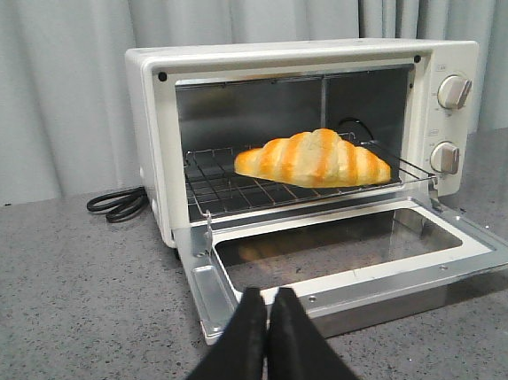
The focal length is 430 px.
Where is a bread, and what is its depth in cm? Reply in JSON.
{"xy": [308, 159], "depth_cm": 41.0}
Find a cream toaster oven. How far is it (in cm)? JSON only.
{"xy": [371, 254], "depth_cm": 44.4}
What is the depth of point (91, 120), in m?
0.630
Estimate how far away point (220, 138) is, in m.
0.620
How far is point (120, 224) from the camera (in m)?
0.541
